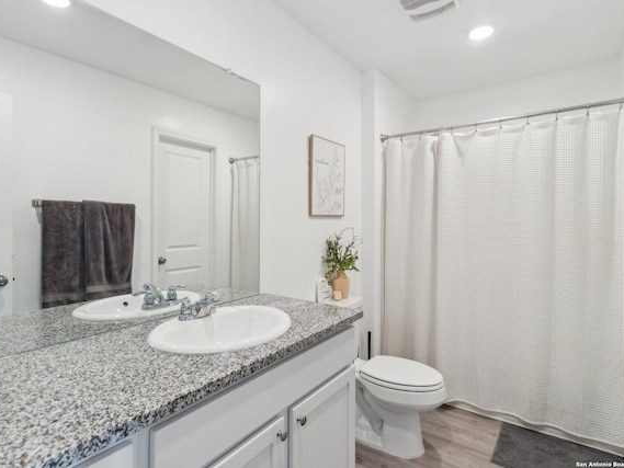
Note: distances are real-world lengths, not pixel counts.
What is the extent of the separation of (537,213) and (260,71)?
179 centimetres

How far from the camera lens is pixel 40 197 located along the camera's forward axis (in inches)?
40.4

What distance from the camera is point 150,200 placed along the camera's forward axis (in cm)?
131

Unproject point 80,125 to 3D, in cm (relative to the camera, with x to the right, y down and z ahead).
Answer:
(-74, -35, 111)

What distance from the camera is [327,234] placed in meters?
2.25

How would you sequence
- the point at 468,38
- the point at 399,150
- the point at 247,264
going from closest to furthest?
the point at 247,264, the point at 468,38, the point at 399,150

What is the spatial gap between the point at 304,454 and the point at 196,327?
0.57m

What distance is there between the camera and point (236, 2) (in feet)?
5.26

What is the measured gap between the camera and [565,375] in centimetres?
193

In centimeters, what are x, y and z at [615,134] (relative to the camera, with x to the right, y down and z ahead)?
(162, -53, 178)

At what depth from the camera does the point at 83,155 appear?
1.12 metres

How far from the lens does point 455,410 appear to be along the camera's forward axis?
89.1 inches

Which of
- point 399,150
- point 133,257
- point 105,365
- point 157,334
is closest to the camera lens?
point 105,365

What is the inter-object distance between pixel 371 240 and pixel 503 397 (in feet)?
4.29

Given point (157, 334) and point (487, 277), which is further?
point (487, 277)

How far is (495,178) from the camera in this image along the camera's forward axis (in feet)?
7.06

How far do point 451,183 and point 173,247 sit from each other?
1.80 m

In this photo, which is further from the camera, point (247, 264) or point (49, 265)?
point (247, 264)

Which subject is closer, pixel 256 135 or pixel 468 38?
pixel 256 135

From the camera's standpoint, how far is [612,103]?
1765mm

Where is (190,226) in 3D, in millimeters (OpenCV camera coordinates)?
(-517, -33, 1461)

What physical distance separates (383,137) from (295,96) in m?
0.87

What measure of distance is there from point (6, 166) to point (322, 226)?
1556 millimetres
